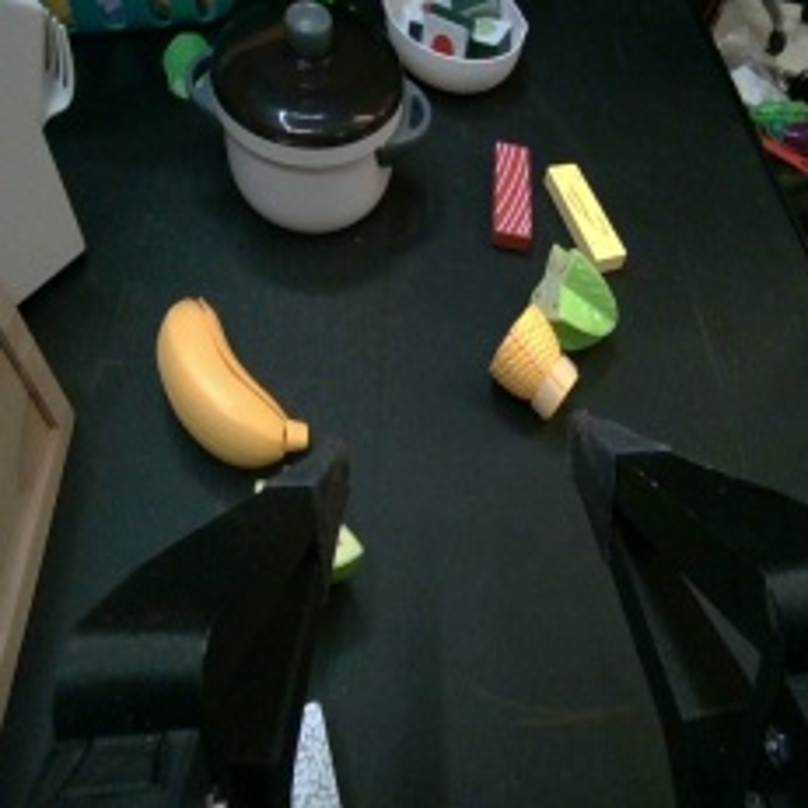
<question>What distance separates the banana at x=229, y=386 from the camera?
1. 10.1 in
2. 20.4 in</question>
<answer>1</answer>
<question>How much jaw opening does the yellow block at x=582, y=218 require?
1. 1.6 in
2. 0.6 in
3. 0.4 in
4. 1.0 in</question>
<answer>4</answer>
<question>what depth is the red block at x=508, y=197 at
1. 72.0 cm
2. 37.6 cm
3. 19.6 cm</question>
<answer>2</answer>
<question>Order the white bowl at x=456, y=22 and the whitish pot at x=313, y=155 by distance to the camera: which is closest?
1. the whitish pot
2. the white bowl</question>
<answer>1</answer>
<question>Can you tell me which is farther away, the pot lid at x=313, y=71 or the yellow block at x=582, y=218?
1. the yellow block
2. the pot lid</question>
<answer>1</answer>
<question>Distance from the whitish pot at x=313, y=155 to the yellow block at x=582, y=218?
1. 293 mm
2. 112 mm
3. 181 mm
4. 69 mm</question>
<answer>3</answer>
